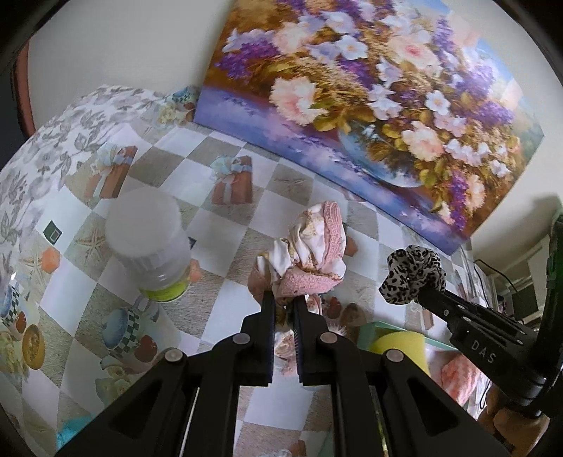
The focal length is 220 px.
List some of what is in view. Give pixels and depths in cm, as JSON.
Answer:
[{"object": "table", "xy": [218, 260], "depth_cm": 21.7}, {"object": "bunched pink cloth", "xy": [310, 257], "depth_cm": 11.6}, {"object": "white-lidded jar", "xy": [148, 239], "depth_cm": 10.3}, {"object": "scrunchie", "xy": [412, 274], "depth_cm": 16.0}]

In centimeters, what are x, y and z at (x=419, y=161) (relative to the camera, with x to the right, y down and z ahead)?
(22.4, -12.9, 27.7)

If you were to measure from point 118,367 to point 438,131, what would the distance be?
496mm

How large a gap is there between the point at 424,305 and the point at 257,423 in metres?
0.188

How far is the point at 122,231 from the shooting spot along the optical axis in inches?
3.86

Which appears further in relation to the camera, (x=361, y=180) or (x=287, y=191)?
(x=361, y=180)

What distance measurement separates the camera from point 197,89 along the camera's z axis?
0.325 meters

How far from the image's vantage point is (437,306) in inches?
5.41

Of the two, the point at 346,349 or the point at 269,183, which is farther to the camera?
the point at 269,183

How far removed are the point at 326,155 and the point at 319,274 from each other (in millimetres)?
254

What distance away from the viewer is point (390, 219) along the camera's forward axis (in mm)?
351

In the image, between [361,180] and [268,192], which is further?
[361,180]

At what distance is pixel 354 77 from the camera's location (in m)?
0.221

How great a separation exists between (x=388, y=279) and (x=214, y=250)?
172 millimetres

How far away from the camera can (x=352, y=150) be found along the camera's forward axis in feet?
0.973

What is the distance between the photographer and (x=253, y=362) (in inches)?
2.69

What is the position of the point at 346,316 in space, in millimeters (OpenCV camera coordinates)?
(77, 88, 232)

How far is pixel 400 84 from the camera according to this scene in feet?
0.681
